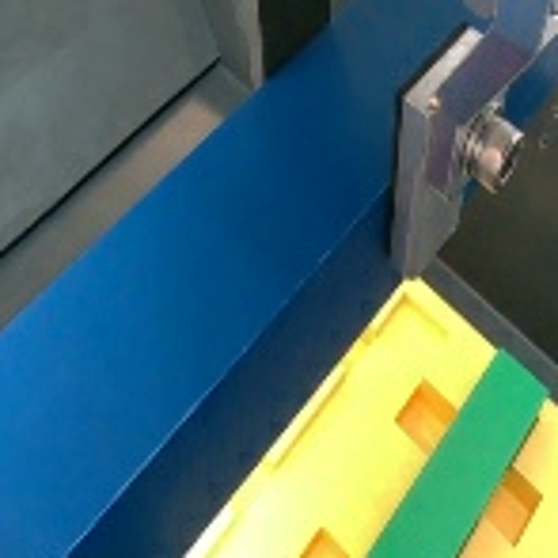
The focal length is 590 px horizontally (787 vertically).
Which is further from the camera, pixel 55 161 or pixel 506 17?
pixel 55 161

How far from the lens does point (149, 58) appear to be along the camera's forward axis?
1.911 feet

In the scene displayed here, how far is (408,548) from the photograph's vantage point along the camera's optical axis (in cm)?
32.2

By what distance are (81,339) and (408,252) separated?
7.5 centimetres

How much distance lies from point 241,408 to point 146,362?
0.073ft

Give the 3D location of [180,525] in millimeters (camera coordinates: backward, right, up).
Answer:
(-134, -22, -42)

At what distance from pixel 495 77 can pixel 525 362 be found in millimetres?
376

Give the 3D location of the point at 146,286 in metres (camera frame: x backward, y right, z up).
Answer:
(-0.132, -0.029, -0.001)

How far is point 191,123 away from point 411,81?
0.484m

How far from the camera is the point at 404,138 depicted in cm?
12.4

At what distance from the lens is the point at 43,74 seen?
54.0 cm

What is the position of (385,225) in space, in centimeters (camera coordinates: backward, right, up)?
(-14.6, 2.6, 1.0)

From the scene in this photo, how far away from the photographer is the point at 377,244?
0.485ft

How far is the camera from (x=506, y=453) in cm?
34.1

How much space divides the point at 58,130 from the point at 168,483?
1.560 feet

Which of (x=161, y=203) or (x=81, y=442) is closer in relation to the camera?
(x=81, y=442)

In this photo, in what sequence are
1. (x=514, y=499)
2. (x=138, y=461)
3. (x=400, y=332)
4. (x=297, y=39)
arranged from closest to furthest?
(x=138, y=461) < (x=297, y=39) < (x=514, y=499) < (x=400, y=332)

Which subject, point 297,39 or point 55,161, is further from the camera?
point 55,161

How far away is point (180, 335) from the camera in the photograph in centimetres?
12.5

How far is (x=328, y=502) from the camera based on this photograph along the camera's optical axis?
1.213ft

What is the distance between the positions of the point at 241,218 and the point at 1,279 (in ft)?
1.448

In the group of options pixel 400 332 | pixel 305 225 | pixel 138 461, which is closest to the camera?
pixel 138 461

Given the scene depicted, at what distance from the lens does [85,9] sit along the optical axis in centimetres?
55.6
